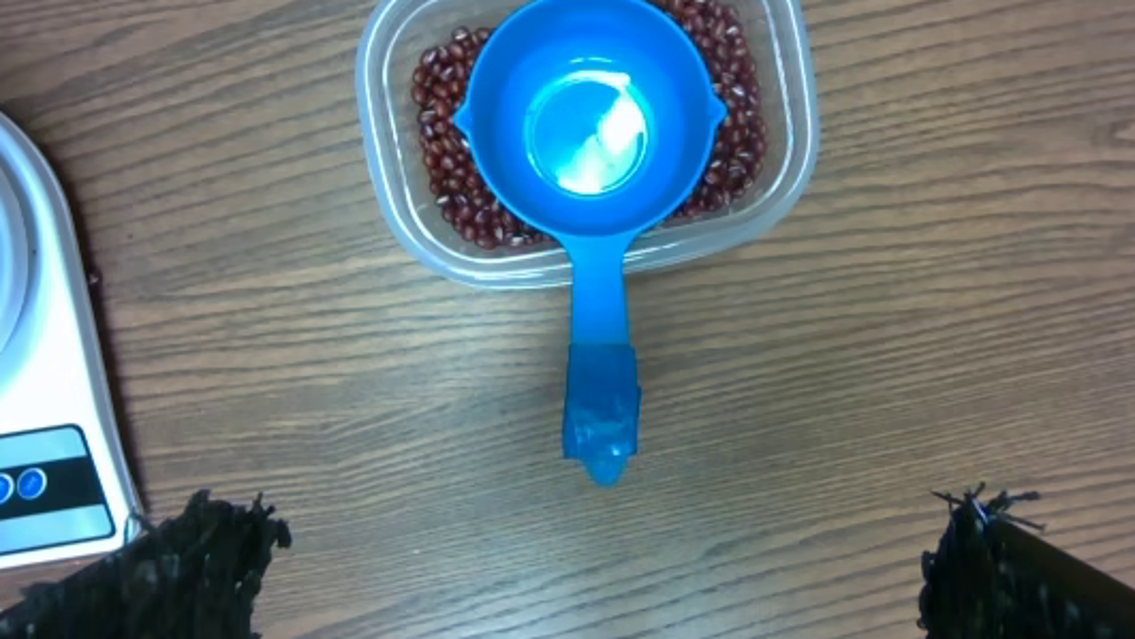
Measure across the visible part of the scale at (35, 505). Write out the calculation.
Physical size ≈ 18.4 cm
Edge pixels: (33, 144), (33, 563)
Apparent size = 563 - 144 = 419 px
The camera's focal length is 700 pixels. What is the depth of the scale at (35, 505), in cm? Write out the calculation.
Depth = focal length × physical size / apparent size = 700 × 18.4 / 419 = 30.7 cm
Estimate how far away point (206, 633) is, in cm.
8.1
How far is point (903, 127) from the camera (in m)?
0.32
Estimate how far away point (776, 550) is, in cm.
33.2
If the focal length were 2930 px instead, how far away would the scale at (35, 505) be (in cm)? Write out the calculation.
Depth = focal length × physical size / apparent size = 2930 × 18.4 / 419 = 128.7 cm
